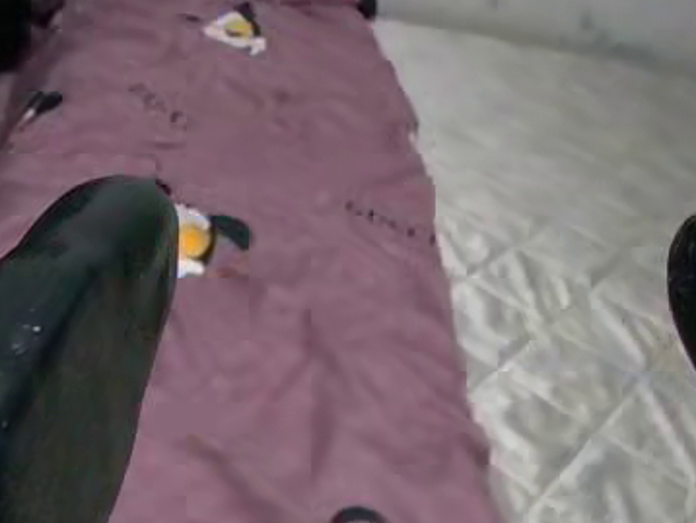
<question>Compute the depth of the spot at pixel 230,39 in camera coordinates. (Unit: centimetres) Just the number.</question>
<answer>101.1</answer>
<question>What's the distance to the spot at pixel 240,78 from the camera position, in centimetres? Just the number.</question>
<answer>94.9</answer>
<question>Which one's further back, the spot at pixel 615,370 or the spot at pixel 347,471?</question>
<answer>spot at pixel 615,370</answer>
